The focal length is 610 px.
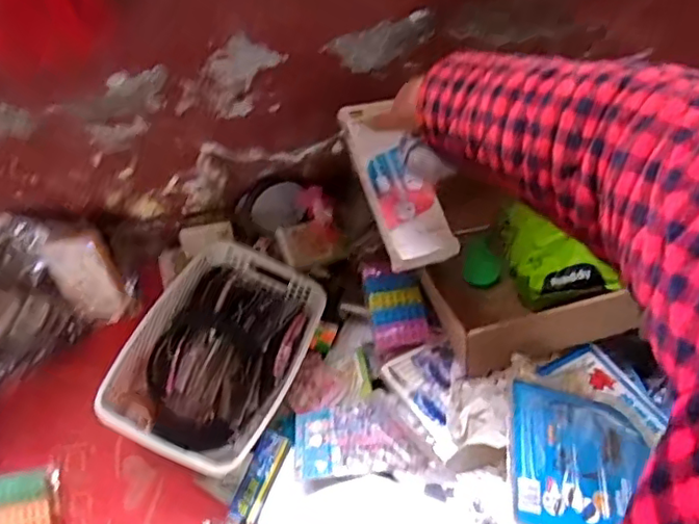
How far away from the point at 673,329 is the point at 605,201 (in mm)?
101

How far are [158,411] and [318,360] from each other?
23.3 centimetres

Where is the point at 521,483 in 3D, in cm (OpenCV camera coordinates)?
(16.5, 21.3, 57.9)

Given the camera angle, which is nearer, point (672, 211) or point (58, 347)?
point (672, 211)

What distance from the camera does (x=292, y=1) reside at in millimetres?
759

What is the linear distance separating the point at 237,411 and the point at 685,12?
89.6 cm

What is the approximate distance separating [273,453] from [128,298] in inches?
13.82

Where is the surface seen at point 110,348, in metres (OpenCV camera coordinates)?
(-0.374, 0.136, 0.947)

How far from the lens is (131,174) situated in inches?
35.89

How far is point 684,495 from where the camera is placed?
20.4cm

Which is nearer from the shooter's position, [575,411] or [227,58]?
[575,411]

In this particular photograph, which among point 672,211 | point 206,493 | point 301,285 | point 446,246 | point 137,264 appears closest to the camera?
point 672,211

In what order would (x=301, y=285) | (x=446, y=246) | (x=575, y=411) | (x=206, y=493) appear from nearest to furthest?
(x=575, y=411) < (x=446, y=246) < (x=206, y=493) < (x=301, y=285)

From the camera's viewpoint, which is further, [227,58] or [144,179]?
[144,179]

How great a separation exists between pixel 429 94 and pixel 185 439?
595 mm

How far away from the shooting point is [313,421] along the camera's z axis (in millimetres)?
769

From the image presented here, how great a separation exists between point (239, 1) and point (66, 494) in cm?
66.4

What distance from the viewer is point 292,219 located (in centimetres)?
99.9

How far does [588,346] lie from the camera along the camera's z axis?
740 mm

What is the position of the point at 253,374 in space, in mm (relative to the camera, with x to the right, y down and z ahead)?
(-129, 152, 814)

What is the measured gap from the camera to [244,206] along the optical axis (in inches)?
39.31

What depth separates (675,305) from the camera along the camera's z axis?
0.811 ft

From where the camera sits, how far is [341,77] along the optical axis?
861 millimetres
